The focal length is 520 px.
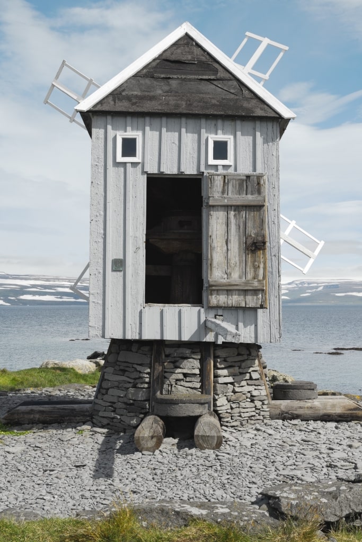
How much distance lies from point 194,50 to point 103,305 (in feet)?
17.6

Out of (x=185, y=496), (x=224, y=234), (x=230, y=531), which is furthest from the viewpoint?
(x=224, y=234)

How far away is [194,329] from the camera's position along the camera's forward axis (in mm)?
9820

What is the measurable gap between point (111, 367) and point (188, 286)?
2.45 m

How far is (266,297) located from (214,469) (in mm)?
3204

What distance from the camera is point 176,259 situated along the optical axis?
11.6 metres

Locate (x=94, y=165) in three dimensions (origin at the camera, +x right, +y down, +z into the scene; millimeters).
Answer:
(-1684, -2038, 10055)

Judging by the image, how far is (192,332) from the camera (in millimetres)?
9812

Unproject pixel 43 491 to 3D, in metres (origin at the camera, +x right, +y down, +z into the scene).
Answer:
(-2.00, 3.23, 7.57)

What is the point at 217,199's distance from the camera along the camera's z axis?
9719mm

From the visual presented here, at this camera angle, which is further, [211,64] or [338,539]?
[211,64]

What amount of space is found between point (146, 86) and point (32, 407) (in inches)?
277

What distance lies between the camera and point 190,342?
10.2 m

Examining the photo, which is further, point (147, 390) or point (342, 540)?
point (147, 390)

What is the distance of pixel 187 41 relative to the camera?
407 inches

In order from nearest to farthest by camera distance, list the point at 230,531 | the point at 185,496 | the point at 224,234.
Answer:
the point at 230,531
the point at 185,496
the point at 224,234

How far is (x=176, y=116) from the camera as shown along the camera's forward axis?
10086 mm

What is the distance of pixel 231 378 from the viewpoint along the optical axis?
10.2 meters

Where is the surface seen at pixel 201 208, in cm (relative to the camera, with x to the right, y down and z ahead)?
(54, -168, 1388)

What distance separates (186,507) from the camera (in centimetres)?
649

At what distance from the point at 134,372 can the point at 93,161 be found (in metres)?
4.22

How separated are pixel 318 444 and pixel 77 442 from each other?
4.46 metres

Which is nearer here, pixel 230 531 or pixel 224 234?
pixel 230 531
